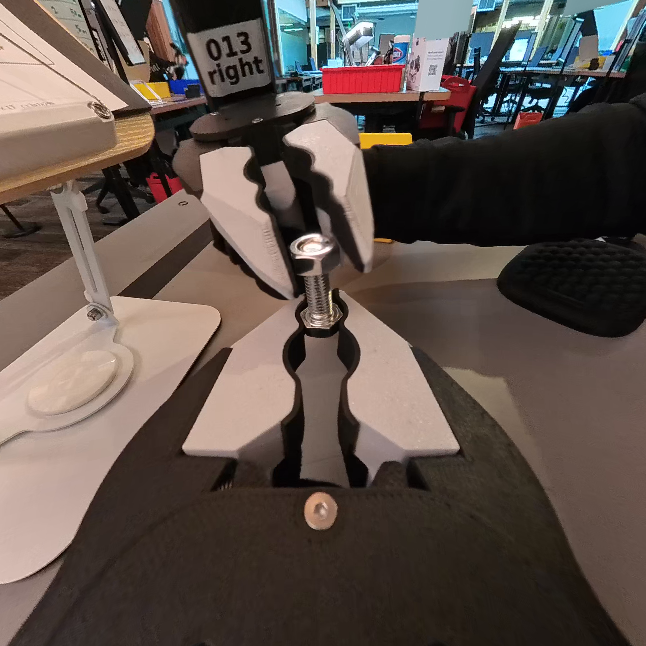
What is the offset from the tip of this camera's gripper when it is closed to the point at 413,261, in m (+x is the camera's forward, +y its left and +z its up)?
(0.210, -0.120, 0.067)

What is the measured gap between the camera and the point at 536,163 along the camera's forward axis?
0.230 m

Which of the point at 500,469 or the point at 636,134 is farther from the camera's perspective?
the point at 636,134

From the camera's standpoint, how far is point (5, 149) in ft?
0.425

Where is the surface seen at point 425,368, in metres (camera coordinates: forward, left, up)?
(0.086, -0.032, -0.014)

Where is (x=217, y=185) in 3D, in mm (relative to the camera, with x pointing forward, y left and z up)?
(112, 43, 57)

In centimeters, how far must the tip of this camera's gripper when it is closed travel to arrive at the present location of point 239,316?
16.8

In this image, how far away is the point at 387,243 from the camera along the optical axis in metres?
0.398

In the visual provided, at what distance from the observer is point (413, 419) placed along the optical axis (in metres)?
0.070

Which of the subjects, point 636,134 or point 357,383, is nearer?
point 357,383

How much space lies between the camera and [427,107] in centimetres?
143.3

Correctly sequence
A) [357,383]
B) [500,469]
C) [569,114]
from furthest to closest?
1. [569,114]
2. [357,383]
3. [500,469]

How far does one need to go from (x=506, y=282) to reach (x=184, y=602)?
0.353 metres

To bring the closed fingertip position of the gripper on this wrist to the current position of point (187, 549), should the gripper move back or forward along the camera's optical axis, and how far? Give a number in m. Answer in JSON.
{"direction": "back", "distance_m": 0.107}

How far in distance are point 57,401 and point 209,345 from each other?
117 mm

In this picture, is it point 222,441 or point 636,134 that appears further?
point 636,134

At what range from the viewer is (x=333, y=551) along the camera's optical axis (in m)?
0.044

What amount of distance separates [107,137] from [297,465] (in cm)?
25.0

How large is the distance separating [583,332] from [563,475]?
0.157 meters

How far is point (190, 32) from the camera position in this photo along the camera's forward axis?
13.6cm

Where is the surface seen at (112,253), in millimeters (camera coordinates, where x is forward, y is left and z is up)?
(406, 316, 104)

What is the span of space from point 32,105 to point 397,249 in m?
0.357

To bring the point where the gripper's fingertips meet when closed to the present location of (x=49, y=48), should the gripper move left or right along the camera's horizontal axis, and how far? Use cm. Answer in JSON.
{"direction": "left", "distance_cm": 18.6}

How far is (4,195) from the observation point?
13.8 centimetres

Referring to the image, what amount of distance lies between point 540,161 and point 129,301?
1.411ft

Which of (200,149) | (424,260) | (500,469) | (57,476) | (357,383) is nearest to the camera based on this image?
(500,469)

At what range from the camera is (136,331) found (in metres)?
0.275
